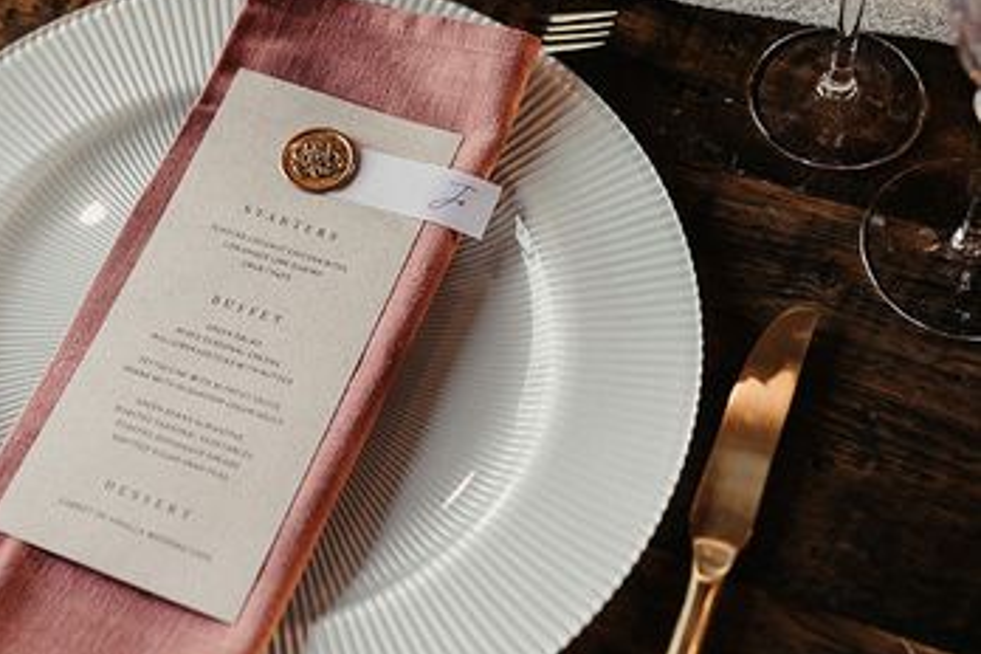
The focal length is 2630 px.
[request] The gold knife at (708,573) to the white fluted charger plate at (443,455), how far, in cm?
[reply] The distance is about 8.8 centimetres.
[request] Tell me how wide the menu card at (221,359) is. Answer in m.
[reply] Probably around 0.076 metres.
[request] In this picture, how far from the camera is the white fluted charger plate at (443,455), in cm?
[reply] The camera is 81.7 centimetres from the white fluted charger plate at (443,455).
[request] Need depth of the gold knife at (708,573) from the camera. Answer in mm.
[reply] Its depth is about 790 millimetres.
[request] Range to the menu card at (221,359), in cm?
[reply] It's 83.4 centimetres away.
